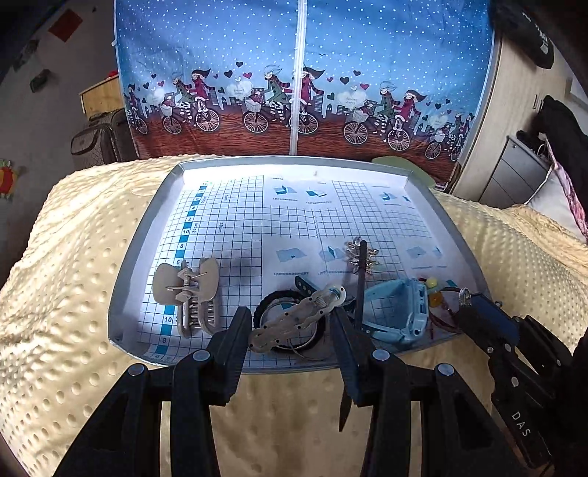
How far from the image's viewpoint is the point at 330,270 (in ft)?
0.688

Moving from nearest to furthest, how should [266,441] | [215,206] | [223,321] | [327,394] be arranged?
[266,441]
[327,394]
[223,321]
[215,206]

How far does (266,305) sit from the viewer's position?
0.183m

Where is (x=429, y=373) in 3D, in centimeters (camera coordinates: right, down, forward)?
(5.4, 4.6, 6.7)

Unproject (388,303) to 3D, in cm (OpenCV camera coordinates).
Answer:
(8.5, 4.2, 18.2)

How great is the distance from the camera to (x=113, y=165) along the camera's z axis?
319 millimetres

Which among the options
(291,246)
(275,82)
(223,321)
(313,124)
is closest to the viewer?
(223,321)

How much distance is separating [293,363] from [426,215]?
0.260 meters

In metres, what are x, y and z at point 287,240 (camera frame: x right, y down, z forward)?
(-0.003, -0.015, 0.228)

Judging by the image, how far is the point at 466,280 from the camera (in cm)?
20.0

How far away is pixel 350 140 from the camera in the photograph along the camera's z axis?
2.441 feet

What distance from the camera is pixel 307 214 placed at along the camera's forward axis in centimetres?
25.7

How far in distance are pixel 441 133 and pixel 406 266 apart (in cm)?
83.2

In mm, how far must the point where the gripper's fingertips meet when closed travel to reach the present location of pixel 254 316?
54

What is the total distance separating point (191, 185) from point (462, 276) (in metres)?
0.362

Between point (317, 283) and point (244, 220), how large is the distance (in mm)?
105

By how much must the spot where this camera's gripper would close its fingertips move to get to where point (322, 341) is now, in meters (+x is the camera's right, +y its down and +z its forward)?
(0.025, 0.032, 0.038)

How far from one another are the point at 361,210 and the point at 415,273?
102 mm

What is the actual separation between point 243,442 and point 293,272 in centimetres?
15.0

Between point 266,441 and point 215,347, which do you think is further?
point 266,441

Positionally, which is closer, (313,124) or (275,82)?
(275,82)

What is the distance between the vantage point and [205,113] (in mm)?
689

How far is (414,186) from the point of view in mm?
293

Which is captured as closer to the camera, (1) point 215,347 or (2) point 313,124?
(1) point 215,347

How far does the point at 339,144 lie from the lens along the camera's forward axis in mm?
765

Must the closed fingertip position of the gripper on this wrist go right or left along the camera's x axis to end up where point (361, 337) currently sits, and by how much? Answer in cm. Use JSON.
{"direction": "right", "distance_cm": 3.1}

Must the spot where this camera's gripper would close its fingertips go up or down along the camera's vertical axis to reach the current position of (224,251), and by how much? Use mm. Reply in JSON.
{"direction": "up", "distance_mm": 39}
